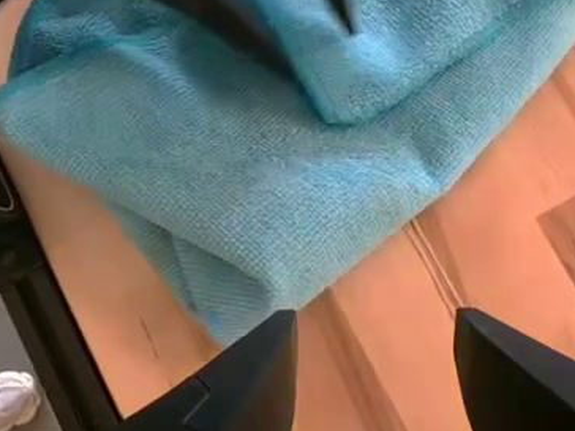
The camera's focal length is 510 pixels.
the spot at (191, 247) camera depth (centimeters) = 19.1
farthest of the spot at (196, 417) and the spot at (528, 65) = spot at (528, 65)
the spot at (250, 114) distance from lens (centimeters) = 19.4
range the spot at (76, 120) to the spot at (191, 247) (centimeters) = 5.9
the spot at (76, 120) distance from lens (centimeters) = 18.7
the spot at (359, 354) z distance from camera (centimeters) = 19.4
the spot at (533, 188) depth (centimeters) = 20.2
